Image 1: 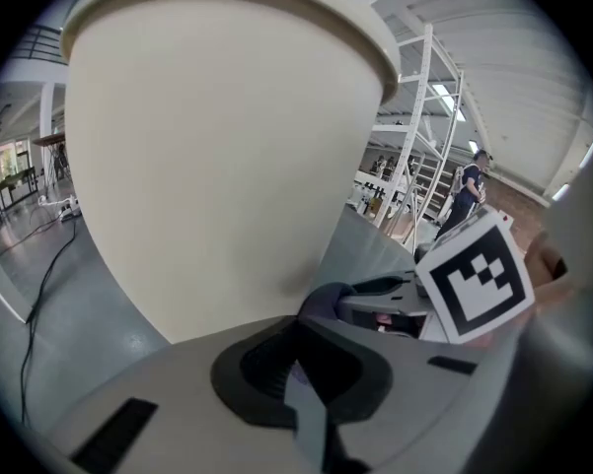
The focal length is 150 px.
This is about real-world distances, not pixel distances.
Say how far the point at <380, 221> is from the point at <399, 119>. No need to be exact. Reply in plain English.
Measured point to point, the point at <380, 221> and the point at <399, 119> are 149cm apart.
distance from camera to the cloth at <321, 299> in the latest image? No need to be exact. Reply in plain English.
Seen from the camera, the cloth at <321, 299> in the latest image lies at a depth of 16cm.
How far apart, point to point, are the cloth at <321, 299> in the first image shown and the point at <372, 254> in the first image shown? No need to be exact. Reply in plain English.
The actual distance between the cloth at <321, 299> in the first image shown and the point at <372, 254> in the first image shown is close to 60cm.
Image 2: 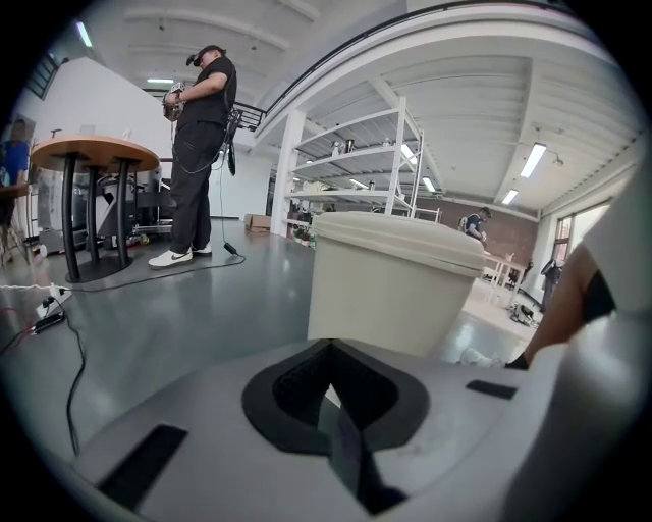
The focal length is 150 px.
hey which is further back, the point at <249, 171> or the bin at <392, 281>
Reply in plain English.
Of the pair the point at <249, 171> and the bin at <392, 281>, the one farther out is the point at <249, 171>.
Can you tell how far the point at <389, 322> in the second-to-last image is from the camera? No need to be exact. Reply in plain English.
Seen from the camera, the point at <389, 322> in the second-to-last image lies at a depth of 11cm.
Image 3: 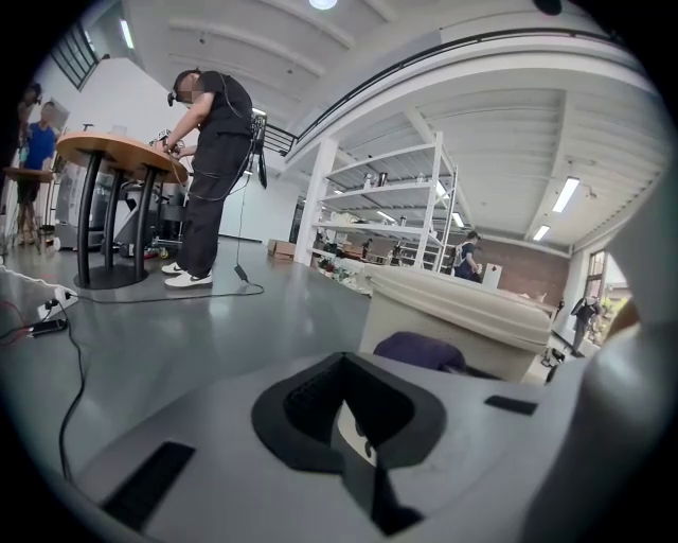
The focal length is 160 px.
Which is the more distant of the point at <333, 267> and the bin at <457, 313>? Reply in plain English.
Between the point at <333, 267> and the bin at <457, 313>, the greater distance from the camera belongs to the point at <333, 267>.
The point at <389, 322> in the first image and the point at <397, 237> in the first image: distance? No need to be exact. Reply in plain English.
A string stretched from the point at <389, 322> in the first image to the point at <397, 237> in the first image would measure 151cm.
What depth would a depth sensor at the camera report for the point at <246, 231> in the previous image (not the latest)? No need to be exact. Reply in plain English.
From where the picture was taken, the point at <246, 231> in the previous image (not the latest) is about 249cm away.
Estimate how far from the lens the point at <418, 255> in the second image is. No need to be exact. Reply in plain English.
From the lens, the point at <418, 255> in the second image is about 15cm away.
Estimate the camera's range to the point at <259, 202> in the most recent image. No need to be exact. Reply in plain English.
The point at <259, 202> in the most recent image has a depth from the camera of 491cm.
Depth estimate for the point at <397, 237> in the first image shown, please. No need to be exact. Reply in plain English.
The point at <397, 237> in the first image shown sits 132cm from the camera.
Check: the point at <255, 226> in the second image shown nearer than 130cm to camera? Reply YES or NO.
NO
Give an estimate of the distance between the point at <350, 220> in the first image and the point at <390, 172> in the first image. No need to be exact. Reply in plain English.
The 3D distance between the point at <350, 220> in the first image and the point at <390, 172> in the first image comes to 93cm.
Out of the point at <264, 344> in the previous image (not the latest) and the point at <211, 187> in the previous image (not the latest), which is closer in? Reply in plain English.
From the camera's viewpoint, the closer of the point at <264, 344> in the previous image (not the latest) and the point at <211, 187> in the previous image (not the latest) is the point at <264, 344> in the previous image (not the latest).
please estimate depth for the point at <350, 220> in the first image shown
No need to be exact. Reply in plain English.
The distance from the camera to the point at <350, 220> in the first image shown is 99cm.
